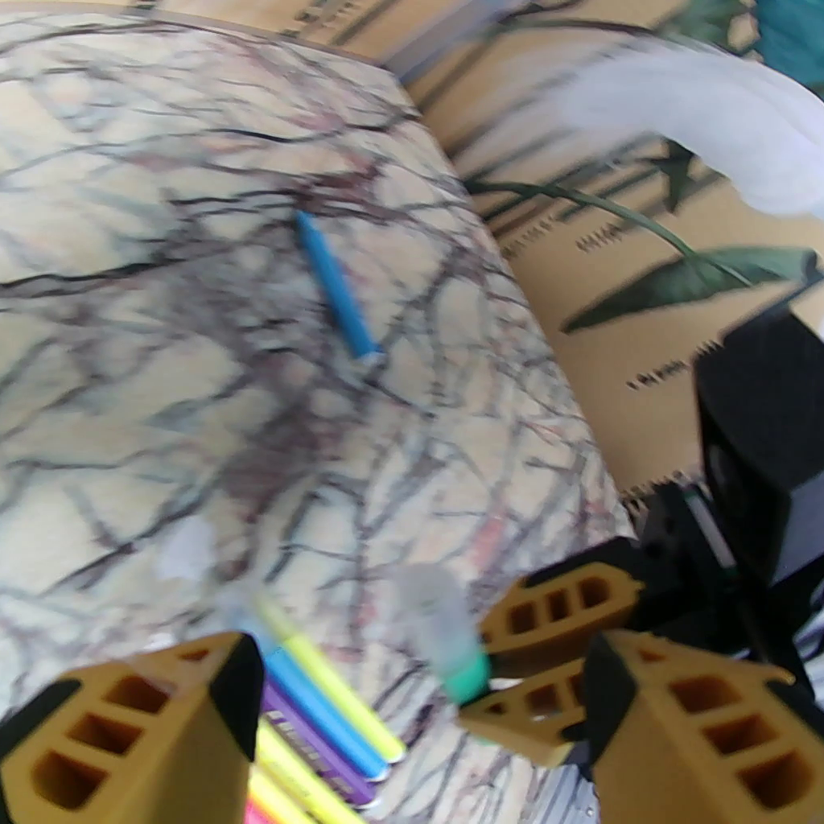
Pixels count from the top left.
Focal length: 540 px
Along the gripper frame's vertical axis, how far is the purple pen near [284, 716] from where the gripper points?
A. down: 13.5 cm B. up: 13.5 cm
A.
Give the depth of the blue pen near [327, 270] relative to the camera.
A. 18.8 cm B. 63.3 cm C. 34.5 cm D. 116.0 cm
C.
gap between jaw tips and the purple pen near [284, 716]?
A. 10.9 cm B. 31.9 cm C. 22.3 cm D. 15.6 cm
D.
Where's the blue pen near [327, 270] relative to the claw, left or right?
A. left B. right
A.
